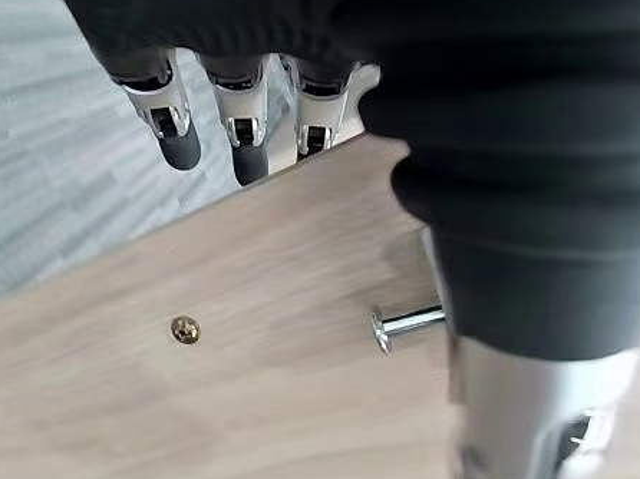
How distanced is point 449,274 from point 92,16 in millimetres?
74

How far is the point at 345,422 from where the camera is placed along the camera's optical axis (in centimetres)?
14.3

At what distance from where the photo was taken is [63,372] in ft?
0.510

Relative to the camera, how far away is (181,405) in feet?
0.502

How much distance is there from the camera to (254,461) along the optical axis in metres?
0.154

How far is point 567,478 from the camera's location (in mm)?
72

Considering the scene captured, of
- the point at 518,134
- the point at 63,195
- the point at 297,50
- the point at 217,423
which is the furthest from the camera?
the point at 63,195

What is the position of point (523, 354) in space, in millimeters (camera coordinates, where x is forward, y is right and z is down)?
(63, 28, 16)

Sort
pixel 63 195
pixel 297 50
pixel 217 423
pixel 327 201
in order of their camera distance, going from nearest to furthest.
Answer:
pixel 297 50 → pixel 327 201 → pixel 217 423 → pixel 63 195

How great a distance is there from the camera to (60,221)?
1.033 meters

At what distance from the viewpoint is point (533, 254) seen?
55 millimetres

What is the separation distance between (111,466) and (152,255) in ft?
0.320

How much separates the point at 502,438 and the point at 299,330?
75mm

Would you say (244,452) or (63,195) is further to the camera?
(63,195)

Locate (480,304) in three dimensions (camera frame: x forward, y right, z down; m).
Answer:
(0.063, 0.022, 0.009)

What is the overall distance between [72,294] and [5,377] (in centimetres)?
5.6

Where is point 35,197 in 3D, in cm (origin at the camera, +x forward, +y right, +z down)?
(99.1, -64.8, -9.7)

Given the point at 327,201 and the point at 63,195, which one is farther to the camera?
the point at 63,195

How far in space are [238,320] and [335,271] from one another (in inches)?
1.40

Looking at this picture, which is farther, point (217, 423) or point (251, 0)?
point (217, 423)

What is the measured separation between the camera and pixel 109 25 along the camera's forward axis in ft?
0.265

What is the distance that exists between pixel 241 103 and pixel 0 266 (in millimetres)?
935

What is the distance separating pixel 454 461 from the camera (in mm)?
140
